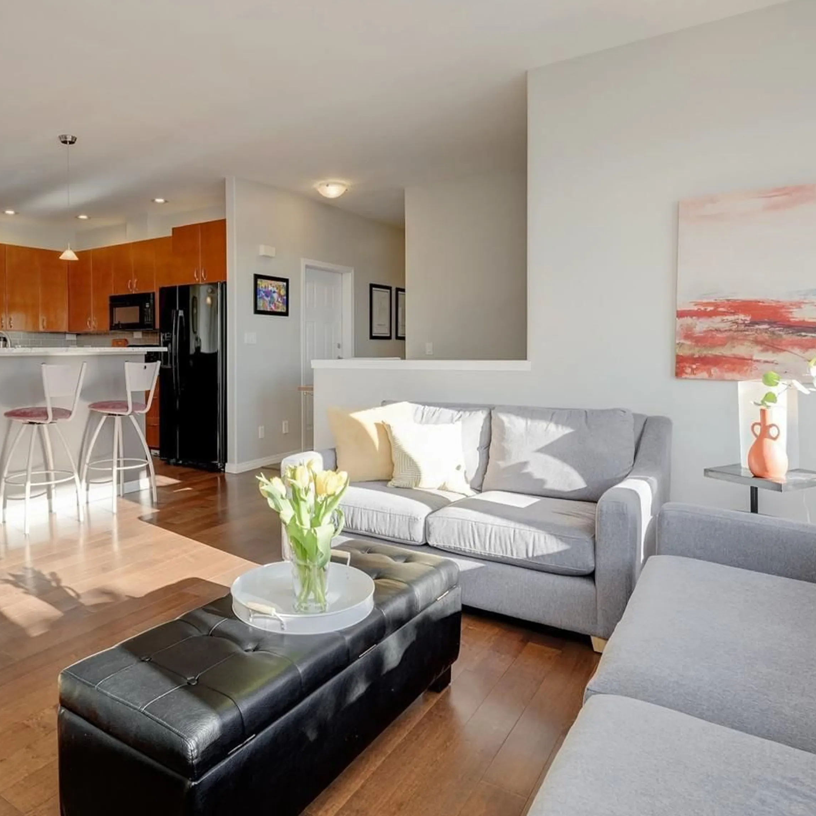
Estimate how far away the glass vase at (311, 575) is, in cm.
160.7
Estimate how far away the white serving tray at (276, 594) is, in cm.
164.0
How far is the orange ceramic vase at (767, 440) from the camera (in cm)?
233.2
